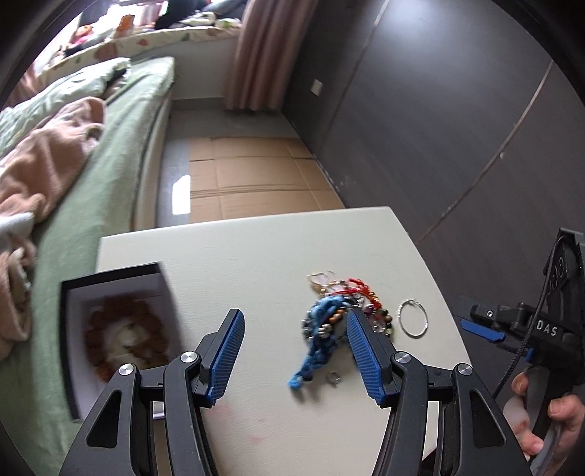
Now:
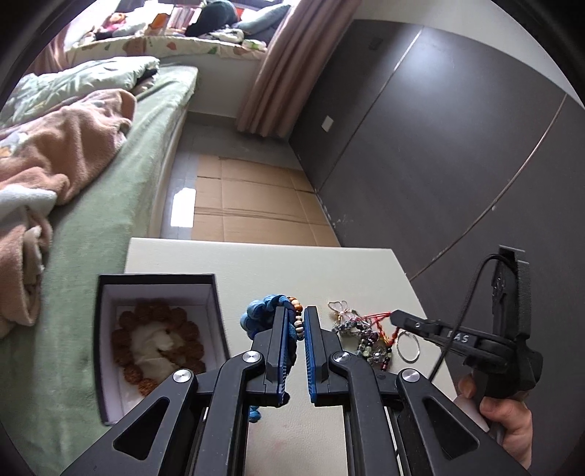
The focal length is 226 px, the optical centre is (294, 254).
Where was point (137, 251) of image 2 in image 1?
[109, 249]
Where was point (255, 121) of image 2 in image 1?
[242, 97]
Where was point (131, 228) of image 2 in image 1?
[104, 228]
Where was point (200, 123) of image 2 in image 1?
[187, 109]
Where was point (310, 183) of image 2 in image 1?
[308, 149]
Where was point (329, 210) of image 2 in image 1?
[331, 174]
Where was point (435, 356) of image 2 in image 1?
[446, 329]
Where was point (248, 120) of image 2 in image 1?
[235, 97]
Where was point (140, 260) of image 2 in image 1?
[112, 257]
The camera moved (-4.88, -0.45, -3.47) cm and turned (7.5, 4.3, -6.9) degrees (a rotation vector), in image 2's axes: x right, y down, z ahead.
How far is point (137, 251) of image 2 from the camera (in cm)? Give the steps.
Match in image 1: (109, 249)
Lens distortion: too large to triangulate
Estimated depth ≈ 21.2 cm
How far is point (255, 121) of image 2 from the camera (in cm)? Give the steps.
Match in image 1: (242, 97)
Lens distortion: too large to triangulate
Estimated depth ≈ 132.8 cm
